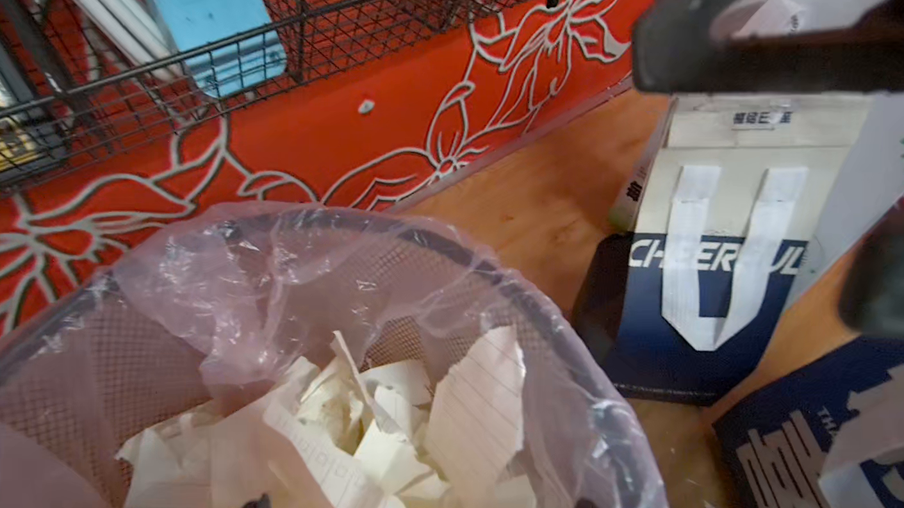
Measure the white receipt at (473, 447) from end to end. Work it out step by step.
Physical size: about 6.6 cm
Endpoints: (472, 507), (477, 341)
Apparent size = sqrt((477 - 472)^2 + (507 - 341)^2) = 166 px
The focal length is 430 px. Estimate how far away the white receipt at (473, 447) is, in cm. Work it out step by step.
Depth = focal length * physical size / apparent size = 430 * 6.6 / 166 = 17.1 cm
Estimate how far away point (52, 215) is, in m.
0.36
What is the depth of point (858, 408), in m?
0.28
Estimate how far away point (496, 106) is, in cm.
61.5
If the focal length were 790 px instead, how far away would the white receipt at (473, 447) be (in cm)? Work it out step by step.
Depth = focal length * physical size / apparent size = 790 * 6.6 / 166 = 31.4 cm
